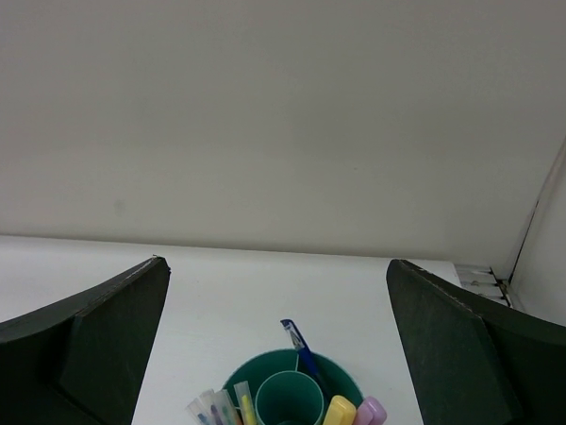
For this image, is point [473, 355] less than 6 cm away from the camera? -> Nope
Which is the more distant of point [377, 26] and point [172, 263]? -> point [172, 263]
I need to know: is point [405, 183] nearer the camera than point [350, 60] is? -> Nope
Tell me how far into the scene point [53, 221] sits, measured from the camera. Use cm. -> 72.8
So how far is point [405, 183] from point [473, 355] (cm)? -> 53.5
